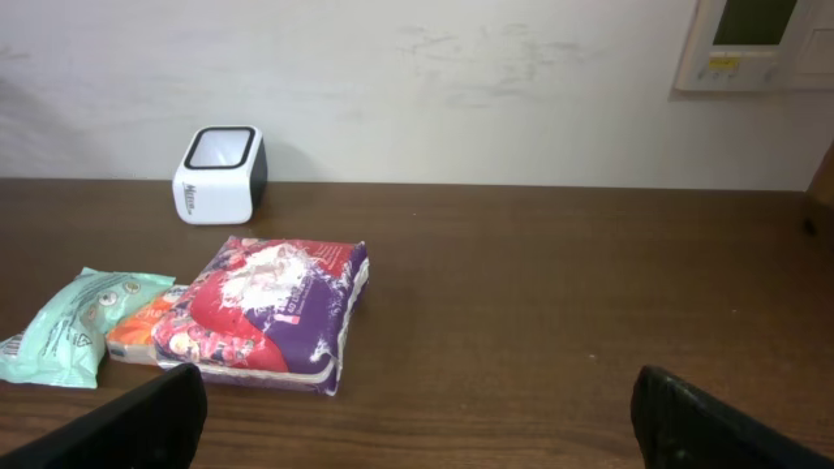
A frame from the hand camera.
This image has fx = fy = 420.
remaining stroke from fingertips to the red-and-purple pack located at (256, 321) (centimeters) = 15
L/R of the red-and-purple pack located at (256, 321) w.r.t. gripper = left
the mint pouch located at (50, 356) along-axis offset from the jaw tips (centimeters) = 15
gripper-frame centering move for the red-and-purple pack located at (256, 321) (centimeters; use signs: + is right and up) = -10, -10
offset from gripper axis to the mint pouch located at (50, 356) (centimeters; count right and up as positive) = -24, -12
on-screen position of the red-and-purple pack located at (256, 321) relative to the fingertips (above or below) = above
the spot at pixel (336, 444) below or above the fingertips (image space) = below
